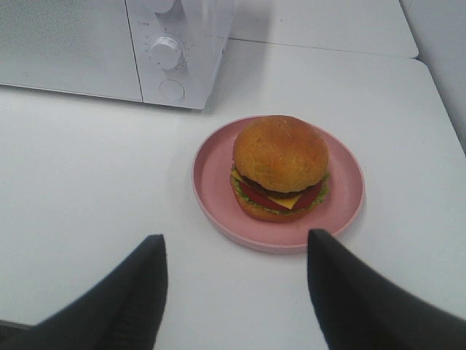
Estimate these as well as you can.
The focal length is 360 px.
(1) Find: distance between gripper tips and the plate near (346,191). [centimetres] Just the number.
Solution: 35.4
